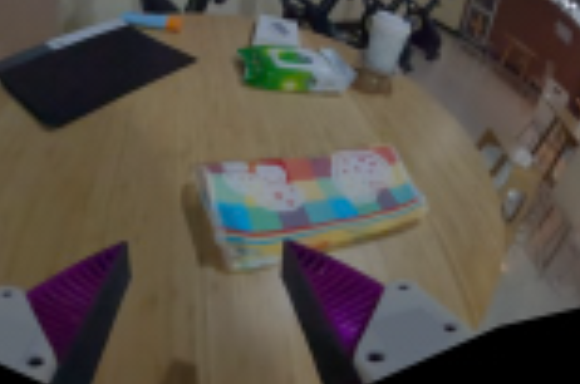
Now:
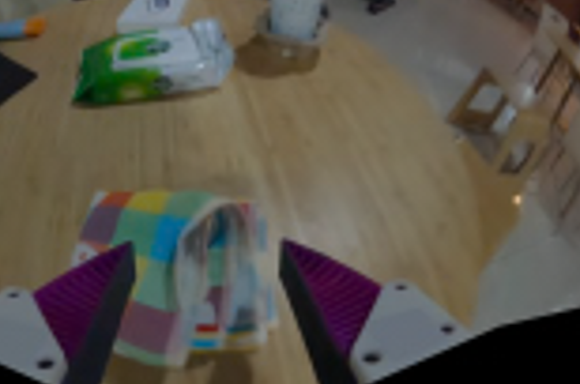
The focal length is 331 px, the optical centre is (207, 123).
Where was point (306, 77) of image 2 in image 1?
[390, 98]
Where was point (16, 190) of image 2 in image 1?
[221, 131]
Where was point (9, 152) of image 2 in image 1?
[200, 106]
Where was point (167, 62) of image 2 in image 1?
[313, 70]
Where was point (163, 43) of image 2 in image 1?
[306, 57]
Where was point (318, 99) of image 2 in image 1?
[400, 113]
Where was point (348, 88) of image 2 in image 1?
[415, 110]
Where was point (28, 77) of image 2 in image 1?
[188, 59]
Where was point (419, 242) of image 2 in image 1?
[469, 193]
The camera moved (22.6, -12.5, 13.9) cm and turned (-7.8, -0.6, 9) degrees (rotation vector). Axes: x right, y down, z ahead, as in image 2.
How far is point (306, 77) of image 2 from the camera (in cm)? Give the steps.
Match in image 1: (390, 98)
Lens distortion: too large to triangulate
Depth by eye ≈ 44.9 cm
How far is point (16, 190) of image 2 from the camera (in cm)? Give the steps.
Match in image 1: (221, 131)
Lens distortion: too large to triangulate
Depth by eye ≈ 30.8 cm
